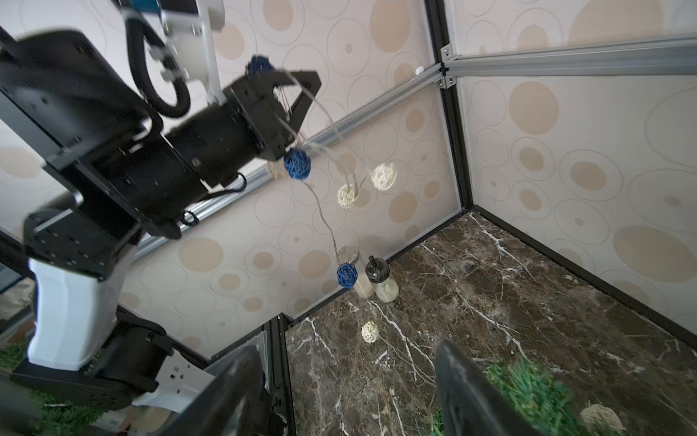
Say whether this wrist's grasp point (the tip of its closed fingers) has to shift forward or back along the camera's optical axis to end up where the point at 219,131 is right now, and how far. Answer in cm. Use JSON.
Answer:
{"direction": "forward", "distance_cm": 11.0}

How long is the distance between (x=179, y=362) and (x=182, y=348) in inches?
17.46

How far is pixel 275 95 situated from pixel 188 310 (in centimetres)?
71.8

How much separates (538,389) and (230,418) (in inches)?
9.18

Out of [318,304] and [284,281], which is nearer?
[284,281]

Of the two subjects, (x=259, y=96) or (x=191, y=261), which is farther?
(x=191, y=261)

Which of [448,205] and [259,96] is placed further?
[448,205]

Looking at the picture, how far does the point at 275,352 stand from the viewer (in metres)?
0.716

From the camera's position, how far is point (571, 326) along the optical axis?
0.479 meters

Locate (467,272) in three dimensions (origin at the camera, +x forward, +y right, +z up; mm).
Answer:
(649, 322, -139)

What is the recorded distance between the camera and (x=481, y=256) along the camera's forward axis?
66.7 centimetres

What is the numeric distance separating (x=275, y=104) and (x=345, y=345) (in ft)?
1.952

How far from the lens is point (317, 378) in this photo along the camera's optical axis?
61.4cm

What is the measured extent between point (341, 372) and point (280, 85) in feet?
1.977

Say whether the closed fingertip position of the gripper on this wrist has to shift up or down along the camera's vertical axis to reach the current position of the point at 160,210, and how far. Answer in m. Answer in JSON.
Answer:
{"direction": "up", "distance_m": 0.055}

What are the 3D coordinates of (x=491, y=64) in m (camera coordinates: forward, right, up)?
(0.487, 0.290, 0.285)

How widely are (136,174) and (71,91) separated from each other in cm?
5.5

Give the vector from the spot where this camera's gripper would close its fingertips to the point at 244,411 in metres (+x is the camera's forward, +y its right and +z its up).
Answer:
(-0.014, -0.035, -0.010)

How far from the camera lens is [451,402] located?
79 mm

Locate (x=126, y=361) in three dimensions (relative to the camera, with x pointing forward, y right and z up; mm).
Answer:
(329, -299, -183)

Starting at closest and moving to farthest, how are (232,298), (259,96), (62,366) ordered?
(259,96), (62,366), (232,298)

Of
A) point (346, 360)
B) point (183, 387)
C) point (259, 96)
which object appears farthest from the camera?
point (346, 360)

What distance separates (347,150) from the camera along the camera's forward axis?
0.653m

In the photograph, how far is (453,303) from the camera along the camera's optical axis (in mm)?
605

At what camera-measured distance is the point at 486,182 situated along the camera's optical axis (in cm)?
73.5

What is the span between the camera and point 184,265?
0.642 m

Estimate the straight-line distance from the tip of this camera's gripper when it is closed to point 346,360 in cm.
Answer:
59.5
